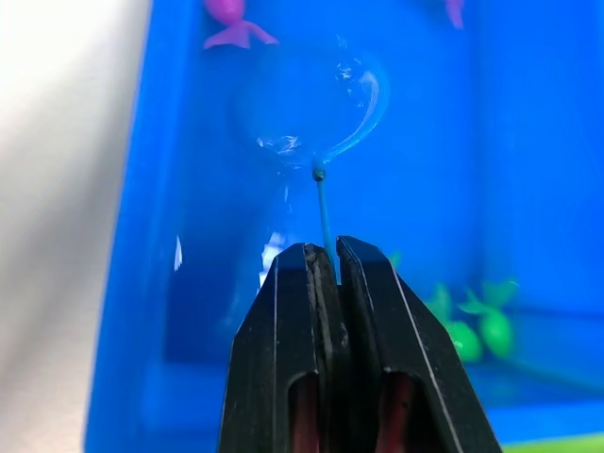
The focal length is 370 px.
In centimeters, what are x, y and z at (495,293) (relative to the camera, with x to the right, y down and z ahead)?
(10.2, 3.7, 19.4)

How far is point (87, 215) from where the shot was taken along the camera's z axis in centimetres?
16.1

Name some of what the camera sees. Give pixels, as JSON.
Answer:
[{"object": "net", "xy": [311, 105]}]

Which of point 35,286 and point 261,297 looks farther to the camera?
point 35,286

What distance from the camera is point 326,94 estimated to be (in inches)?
7.34

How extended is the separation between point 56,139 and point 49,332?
0.083 meters

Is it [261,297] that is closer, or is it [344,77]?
[261,297]

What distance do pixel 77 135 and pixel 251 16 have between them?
0.327 ft

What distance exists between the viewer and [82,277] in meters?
0.157

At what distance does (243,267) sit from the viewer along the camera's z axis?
0.540ft

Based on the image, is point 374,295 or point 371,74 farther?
point 371,74

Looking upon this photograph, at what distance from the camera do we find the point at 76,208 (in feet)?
0.527

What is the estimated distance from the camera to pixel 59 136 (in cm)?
16.3

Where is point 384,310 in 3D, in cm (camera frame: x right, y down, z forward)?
(1.4, 1.5, 6.3)

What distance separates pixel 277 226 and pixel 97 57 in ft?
0.382

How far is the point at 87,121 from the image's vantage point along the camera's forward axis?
167 millimetres

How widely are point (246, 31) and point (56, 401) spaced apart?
18.3cm

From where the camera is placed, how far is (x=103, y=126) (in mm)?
169
